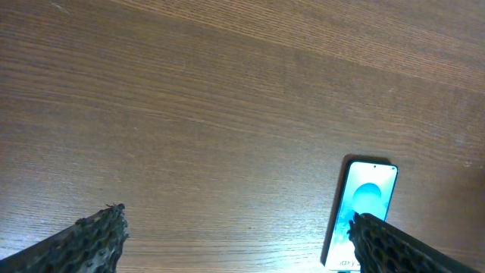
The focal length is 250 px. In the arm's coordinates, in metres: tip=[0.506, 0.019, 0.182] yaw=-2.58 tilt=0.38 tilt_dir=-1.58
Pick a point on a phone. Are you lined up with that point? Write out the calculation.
Phone: at (369, 177)
Going straight down, the gripper lands at: (206, 143)
Offset right in the picture ≈ 0.210 m
Offset up in the picture ≈ -0.048 m
Picture right, in the arm's axes = (cos(yaw), sin(yaw)) = (cos(-2.58), sin(-2.58)) = (-0.846, -0.533)
Picture up, in the arm's axes = (-sin(yaw), cos(yaw)) = (0.533, -0.846)
Move = offset right × picture right + offset up × picture up = 0.210 × (-0.846, -0.533) + (-0.048) × (0.533, -0.846) = (-0.203, -0.071) m
Goal = tip + move = (0.506, 0.019) + (-0.203, -0.071) = (0.303, -0.052) m
Length of the move = √((-0.203)² + (-0.071)²) = 0.215 m
Lined up (within 0.02 m)? 0.215 ≥ 0.02, so no
